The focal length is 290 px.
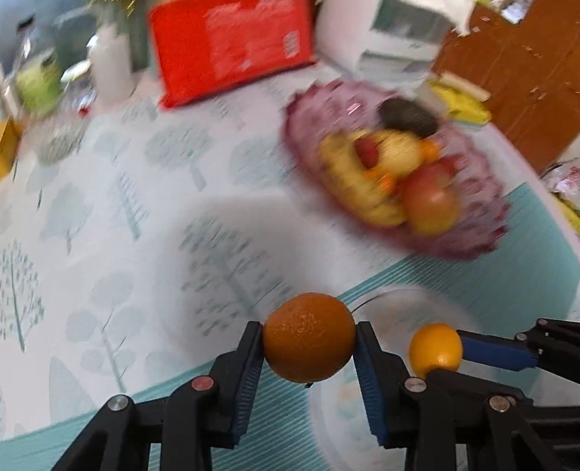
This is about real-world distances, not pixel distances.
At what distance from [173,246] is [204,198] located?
62mm

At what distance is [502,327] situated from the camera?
0.266 m

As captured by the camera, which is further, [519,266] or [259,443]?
[519,266]

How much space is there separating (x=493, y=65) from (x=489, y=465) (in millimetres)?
2069

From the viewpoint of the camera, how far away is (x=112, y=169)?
0.956 ft

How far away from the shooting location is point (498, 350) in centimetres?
12.7

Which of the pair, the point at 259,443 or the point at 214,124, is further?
the point at 214,124

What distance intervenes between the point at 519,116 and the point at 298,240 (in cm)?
184.1

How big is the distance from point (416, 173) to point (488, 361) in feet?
0.579

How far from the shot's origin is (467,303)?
0.275 metres

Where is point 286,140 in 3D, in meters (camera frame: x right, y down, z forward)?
(-0.004, -0.087, 0.252)

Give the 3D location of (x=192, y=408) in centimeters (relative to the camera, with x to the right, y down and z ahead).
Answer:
(-2.7, 4.5, 6.3)

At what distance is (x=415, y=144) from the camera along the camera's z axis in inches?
12.07

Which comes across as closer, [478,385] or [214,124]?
[478,385]

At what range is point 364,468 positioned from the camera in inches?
6.83

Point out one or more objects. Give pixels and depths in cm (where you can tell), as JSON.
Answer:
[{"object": "red carton", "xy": [231, 48], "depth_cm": 34.0}, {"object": "white bottle", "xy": [109, 62], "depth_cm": 30.3}, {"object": "plate", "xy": [344, 446], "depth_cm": 18.4}, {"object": "purple glass bowl", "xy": [479, 231]}, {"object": "white appliance", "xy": [390, 11]}]

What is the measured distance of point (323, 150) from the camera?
290 mm

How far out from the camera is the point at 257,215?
28.8 cm
